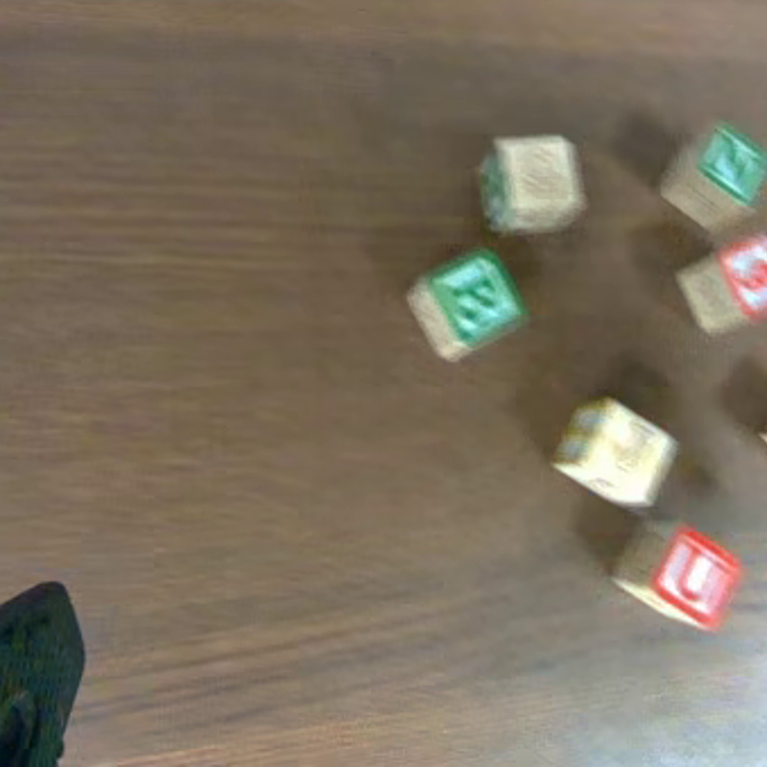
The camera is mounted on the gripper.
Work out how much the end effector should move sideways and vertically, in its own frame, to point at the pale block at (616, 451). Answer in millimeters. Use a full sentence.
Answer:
The in-plane displacement from the gripper axis to the pale block at (616, 451) amounts to 68 millimeters right and 86 millimeters down.
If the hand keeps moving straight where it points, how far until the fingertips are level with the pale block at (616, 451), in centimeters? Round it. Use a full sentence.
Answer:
The pale block at (616, 451) lies ahead of the gripper tips, along the gripper axis, by 17 centimeters.
